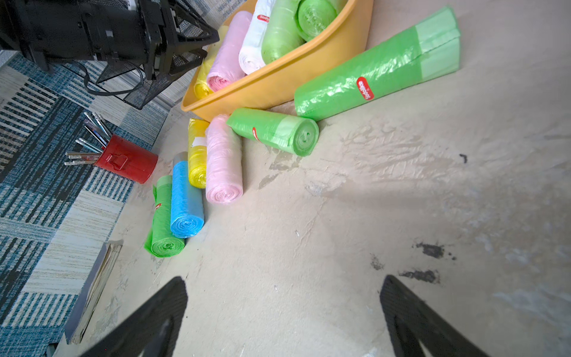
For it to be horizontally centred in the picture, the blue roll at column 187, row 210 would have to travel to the right.
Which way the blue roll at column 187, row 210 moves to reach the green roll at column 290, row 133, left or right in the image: right.
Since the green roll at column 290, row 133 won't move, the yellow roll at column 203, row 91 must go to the right in the image to meet it.
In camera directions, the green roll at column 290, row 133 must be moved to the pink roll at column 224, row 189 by 86 mm to the left, 60 mm down and 50 mm forward.
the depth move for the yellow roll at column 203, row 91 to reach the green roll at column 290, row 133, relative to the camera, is closer
